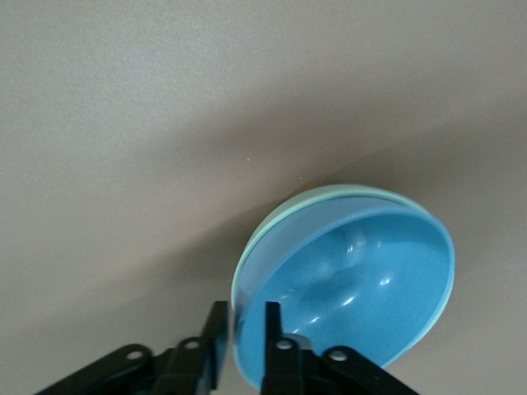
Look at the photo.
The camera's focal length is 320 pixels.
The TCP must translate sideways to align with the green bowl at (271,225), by 1.3 centimeters to the right.
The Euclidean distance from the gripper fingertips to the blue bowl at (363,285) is 9.7 centimeters.
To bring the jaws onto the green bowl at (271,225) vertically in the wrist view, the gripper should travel 4.5 centimeters up.
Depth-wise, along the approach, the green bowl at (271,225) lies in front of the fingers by 3.0 centimeters.
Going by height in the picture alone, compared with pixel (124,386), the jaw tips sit higher.
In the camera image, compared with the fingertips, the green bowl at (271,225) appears higher.
